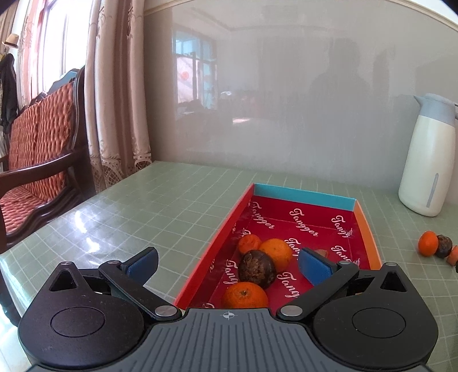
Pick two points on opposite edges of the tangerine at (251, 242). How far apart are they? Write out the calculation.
Actual size ~ 2.9 cm
Endpoints: (237, 247), (260, 239)
Size in the image = sqrt((260 - 237)**2 + (247 - 239)**2) = 24 px
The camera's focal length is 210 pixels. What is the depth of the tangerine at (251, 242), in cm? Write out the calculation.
Depth = focal length * actual size / size in the image = 210 * 2.9 / 24 = 25.4 cm
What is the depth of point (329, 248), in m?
0.270
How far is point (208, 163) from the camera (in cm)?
62.6
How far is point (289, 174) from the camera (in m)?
0.545
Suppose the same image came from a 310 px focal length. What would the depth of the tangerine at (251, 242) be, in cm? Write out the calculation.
Depth = focal length * actual size / size in the image = 310 * 2.9 / 24 = 37.5 cm
